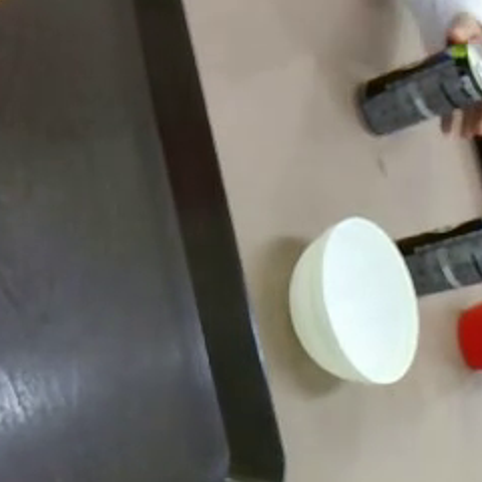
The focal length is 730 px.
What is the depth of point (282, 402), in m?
0.47
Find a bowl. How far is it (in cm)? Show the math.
Location: (356, 318)
Edge pixels: (328, 230), (379, 384)
Apparent size = sqrt((379 - 328)**2 + (384 - 230)**2) = 162 px
Real size ~ 10.6 cm
Distance from the camera = focal length * real size / apparent size = 730 * 10.6 / 162 = 47.8 cm
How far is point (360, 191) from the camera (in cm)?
57.0
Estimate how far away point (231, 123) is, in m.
0.47
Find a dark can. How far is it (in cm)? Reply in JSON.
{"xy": [454, 81], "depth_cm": 54.3}
